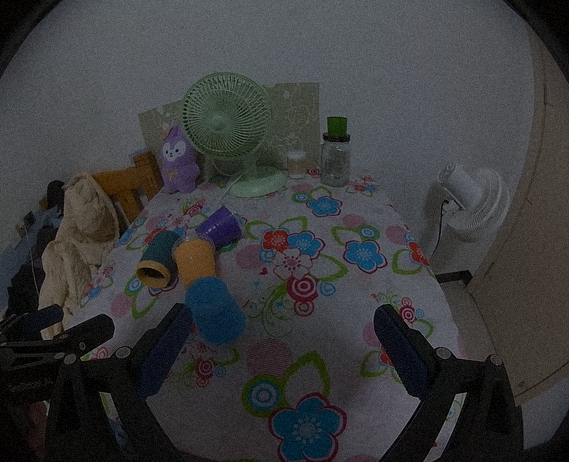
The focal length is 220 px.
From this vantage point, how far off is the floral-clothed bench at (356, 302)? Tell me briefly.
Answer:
Depth: 30.2 cm.
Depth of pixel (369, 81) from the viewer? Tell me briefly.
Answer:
Roughly 48.7 cm from the viewpoint.
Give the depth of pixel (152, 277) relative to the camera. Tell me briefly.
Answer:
Roughly 35.7 cm.
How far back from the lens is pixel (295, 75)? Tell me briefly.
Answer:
Close to 49.4 cm.
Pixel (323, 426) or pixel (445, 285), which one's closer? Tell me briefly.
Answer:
Going with pixel (323, 426).
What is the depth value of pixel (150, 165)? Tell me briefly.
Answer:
62.0 cm from the camera.
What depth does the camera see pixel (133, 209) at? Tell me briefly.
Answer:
Roughly 74.1 cm.
